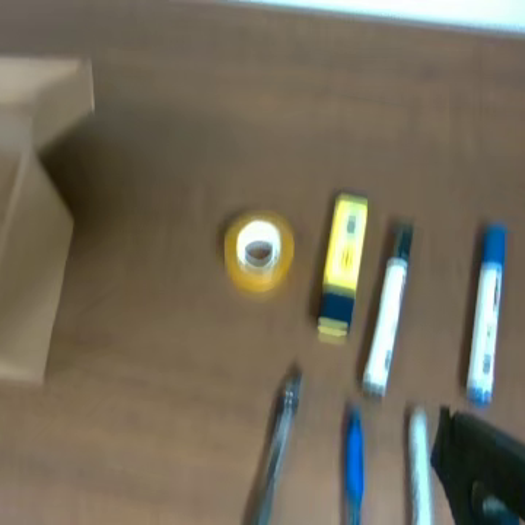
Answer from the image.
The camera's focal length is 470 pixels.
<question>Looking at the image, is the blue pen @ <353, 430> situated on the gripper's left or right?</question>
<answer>Right.</answer>
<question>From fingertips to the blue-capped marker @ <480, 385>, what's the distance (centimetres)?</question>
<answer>29.9 centimetres.</answer>
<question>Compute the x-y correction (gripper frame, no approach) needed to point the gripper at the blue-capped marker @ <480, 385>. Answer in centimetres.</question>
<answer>18.4 centimetres to the right, 14.2 centimetres down.</answer>
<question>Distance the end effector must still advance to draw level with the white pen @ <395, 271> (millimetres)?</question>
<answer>250 millimetres.</answer>
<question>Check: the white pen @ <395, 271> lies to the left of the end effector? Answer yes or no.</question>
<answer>No.</answer>
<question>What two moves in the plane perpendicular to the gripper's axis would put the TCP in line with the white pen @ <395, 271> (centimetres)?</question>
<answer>13.7 centimetres to the right, 8.5 centimetres down.</answer>
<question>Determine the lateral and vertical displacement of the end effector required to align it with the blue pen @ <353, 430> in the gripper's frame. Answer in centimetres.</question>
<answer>9.5 centimetres to the right, 16.7 centimetres down.</answer>
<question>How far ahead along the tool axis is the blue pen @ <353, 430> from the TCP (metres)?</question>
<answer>0.172 metres.</answer>
